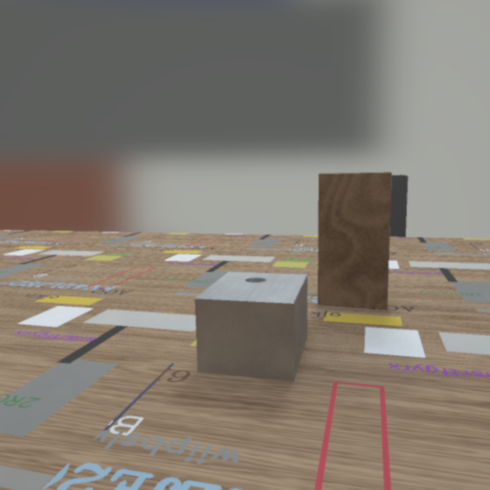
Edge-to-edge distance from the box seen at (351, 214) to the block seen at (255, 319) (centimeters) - 8.0 cm
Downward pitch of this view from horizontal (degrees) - 9 deg
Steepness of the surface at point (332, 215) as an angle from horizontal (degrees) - 90 deg
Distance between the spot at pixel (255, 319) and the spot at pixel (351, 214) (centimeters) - 16.3 cm
